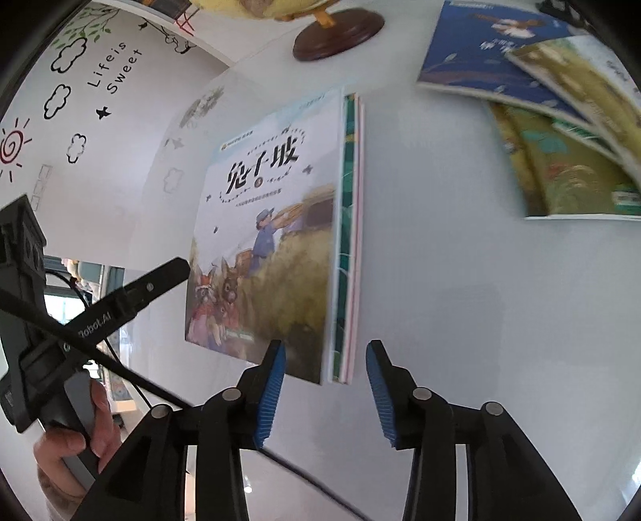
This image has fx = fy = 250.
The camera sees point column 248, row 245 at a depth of 18.2 centimetres.
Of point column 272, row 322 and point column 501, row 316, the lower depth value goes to point column 501, row 316.
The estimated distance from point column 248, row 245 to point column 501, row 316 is 17.8 centimetres.
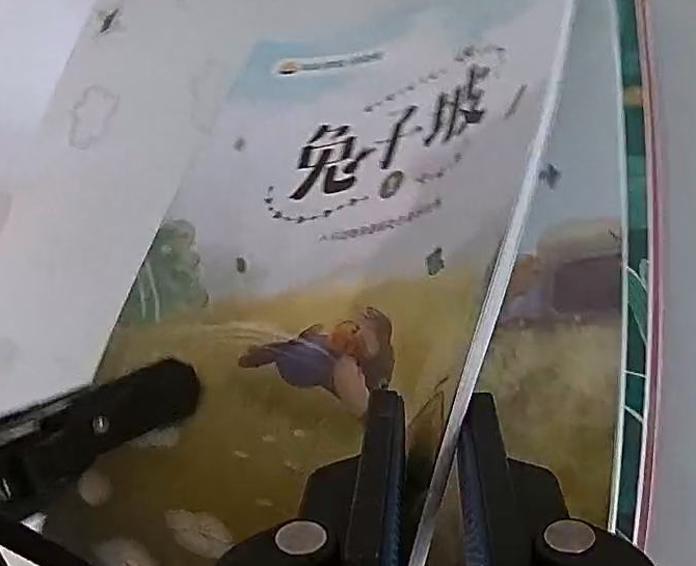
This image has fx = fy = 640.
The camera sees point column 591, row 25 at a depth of 19.6 centimetres.
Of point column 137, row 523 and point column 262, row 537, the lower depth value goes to point column 262, row 537.
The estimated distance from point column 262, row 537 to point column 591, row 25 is 19.2 centimetres.
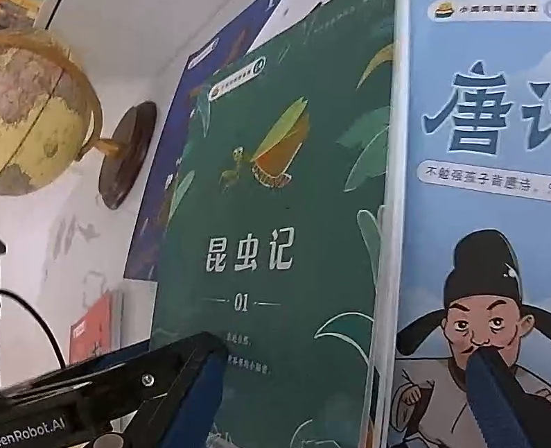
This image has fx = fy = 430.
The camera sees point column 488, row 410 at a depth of 8.5 centimetres.
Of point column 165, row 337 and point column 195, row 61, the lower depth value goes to point column 165, row 337.
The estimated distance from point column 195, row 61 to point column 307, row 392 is 33.9 centimetres.
